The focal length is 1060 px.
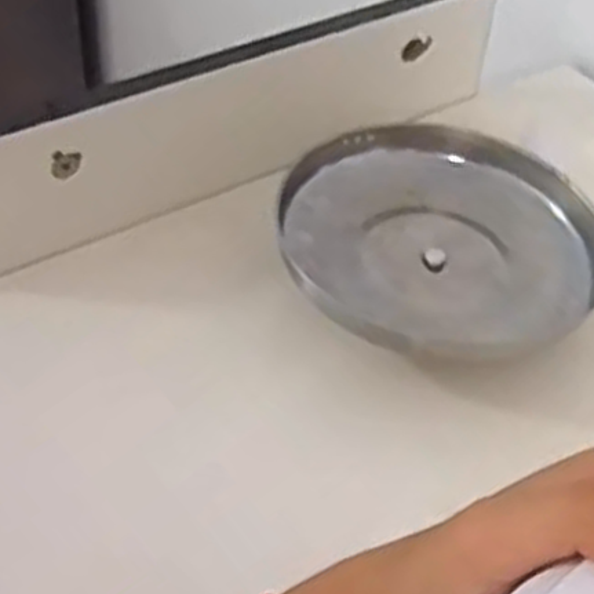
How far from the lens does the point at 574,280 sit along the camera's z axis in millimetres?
614

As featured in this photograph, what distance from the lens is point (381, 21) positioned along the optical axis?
2.244ft

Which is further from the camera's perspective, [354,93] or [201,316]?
[354,93]

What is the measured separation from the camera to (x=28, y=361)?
57.6cm

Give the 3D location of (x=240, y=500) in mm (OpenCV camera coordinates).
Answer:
(-29, 106, 545)

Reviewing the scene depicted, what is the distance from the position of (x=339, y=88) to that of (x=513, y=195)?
5.51 inches

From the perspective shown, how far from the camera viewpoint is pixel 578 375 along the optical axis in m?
0.562

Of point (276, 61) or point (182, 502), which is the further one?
point (276, 61)

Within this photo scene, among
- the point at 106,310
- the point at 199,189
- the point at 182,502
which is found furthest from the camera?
the point at 199,189

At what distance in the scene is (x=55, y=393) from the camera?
567 mm

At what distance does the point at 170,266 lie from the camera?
0.626 m

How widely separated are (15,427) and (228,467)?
0.373ft

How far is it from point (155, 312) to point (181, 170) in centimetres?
9.6

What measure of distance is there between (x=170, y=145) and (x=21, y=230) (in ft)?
0.329

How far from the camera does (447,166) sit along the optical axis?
642 mm

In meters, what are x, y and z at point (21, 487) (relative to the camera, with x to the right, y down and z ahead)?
(-0.142, 0.098, 0.538)

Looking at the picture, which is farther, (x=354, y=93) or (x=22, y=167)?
(x=354, y=93)

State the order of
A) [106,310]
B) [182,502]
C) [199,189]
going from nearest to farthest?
[182,502], [106,310], [199,189]

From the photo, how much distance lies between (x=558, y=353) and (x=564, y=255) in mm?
78

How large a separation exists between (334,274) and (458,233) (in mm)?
81

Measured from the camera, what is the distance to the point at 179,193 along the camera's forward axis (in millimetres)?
657

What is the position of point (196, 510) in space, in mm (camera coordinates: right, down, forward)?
(-52, 111, 543)

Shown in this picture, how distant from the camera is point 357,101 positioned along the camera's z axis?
71.2cm
